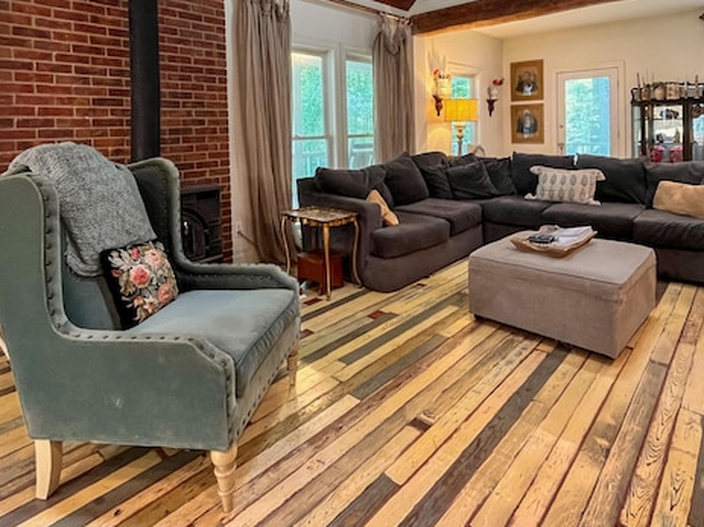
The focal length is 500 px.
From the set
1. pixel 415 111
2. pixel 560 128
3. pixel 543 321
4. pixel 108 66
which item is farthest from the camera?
pixel 560 128

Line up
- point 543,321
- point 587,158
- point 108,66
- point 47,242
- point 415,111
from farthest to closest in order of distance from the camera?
point 415,111 > point 587,158 > point 108,66 > point 543,321 > point 47,242

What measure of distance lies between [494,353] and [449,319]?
0.52m

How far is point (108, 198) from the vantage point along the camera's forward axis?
6.38ft

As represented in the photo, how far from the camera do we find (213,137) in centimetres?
389

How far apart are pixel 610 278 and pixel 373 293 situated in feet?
5.48

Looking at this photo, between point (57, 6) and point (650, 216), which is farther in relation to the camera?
point (650, 216)

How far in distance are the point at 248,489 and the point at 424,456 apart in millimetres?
614

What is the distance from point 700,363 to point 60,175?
290 centimetres

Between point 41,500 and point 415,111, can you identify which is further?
point 415,111

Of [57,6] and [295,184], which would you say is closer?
[57,6]

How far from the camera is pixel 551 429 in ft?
6.41

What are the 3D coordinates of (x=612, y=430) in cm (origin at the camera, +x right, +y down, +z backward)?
(100, 64, -192)

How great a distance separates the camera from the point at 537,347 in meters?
2.68

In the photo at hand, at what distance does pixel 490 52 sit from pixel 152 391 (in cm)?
721

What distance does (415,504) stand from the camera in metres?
1.60

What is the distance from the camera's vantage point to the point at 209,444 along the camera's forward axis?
156 centimetres

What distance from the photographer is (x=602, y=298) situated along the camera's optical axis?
7.93 feet

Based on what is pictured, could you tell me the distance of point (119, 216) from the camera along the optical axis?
198 cm

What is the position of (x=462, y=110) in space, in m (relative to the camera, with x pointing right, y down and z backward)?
(1.34, -1.85, -5.91)

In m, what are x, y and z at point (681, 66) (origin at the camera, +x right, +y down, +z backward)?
(4.18, -2.51, -6.10)

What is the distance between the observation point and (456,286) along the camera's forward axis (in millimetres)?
3771

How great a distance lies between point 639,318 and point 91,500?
265 centimetres
